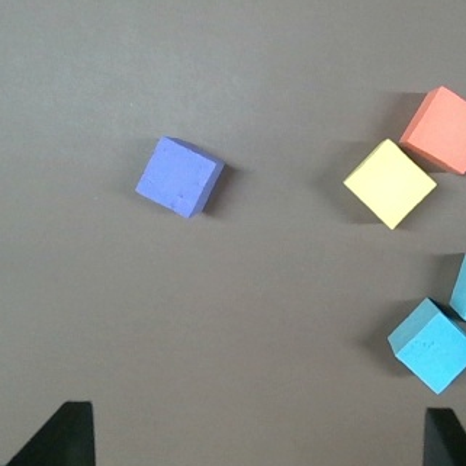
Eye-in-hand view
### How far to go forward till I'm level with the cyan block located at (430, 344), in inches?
14.9

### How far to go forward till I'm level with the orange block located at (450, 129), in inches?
14.6

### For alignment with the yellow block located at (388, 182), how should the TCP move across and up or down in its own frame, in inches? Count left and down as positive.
-3.8, -2.7

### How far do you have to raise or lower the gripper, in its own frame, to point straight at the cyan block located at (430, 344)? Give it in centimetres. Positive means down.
8.9

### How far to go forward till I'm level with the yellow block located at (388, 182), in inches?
14.8

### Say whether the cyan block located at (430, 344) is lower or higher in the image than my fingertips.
higher

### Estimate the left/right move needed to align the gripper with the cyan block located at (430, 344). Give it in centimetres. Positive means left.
-14.2

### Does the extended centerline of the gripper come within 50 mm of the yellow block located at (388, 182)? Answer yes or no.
no

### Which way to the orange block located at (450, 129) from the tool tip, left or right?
right

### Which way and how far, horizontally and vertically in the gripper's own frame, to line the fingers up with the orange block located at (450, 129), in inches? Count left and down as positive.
-6.1, -4.6

